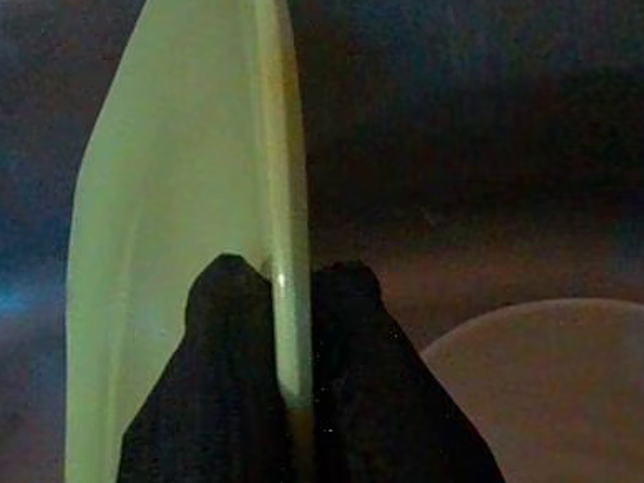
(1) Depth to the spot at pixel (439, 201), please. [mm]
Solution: 312mm
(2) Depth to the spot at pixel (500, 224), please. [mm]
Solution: 313mm
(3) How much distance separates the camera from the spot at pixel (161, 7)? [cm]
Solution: 17.4cm
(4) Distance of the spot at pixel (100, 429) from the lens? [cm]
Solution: 22.2cm
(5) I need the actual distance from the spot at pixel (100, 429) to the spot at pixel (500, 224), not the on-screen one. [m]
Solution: 0.195m
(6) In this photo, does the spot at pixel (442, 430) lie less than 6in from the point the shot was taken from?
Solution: Yes
